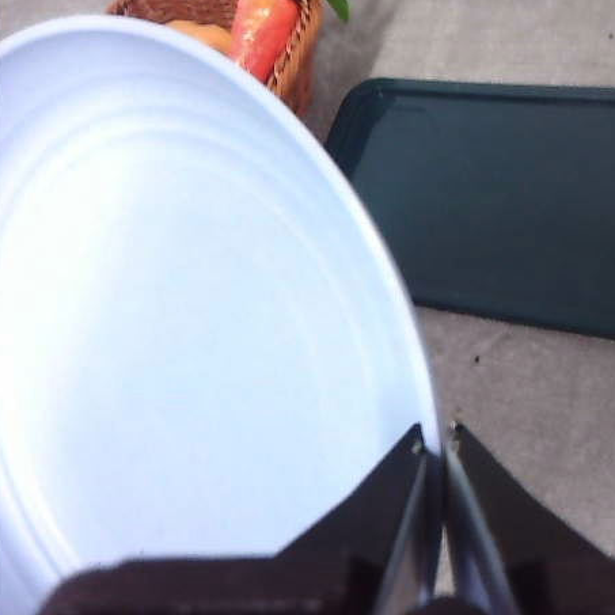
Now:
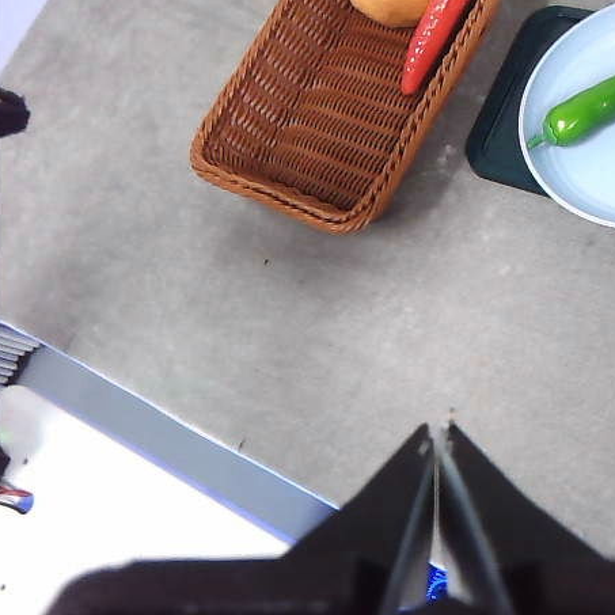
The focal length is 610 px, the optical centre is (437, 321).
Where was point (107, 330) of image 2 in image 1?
out of view
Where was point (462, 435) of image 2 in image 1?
on the gripper
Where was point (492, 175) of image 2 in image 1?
hidden
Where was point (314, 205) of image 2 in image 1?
hidden
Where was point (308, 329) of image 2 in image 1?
hidden
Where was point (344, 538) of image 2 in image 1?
on the gripper
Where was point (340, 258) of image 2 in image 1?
hidden
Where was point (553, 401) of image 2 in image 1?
hidden
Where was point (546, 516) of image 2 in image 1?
on the gripper
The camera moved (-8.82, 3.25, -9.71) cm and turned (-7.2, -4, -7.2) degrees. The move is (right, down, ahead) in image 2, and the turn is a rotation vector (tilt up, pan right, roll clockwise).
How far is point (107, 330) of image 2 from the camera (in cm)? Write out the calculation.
In image 1: out of view, so can't triangulate
Depth ≈ 56.9 cm
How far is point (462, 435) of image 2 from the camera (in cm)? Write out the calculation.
In image 1: it moves with the camera, so can't triangulate
Depth ≈ 12.3 cm
